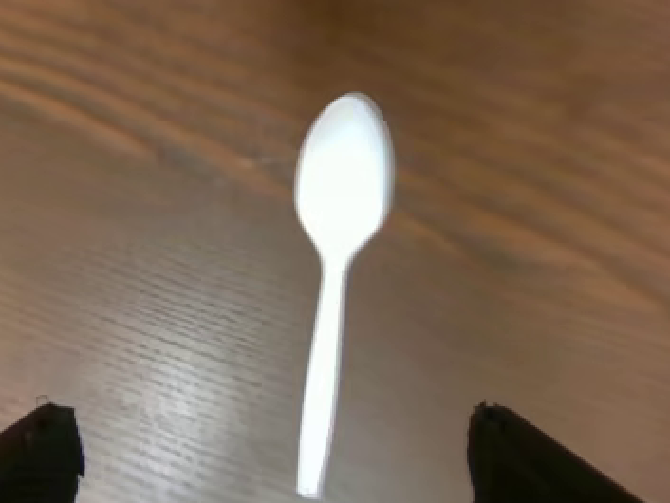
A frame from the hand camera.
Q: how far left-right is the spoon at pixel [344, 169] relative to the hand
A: 3.2 centimetres right
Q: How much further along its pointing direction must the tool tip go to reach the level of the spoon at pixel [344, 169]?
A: 16.1 centimetres
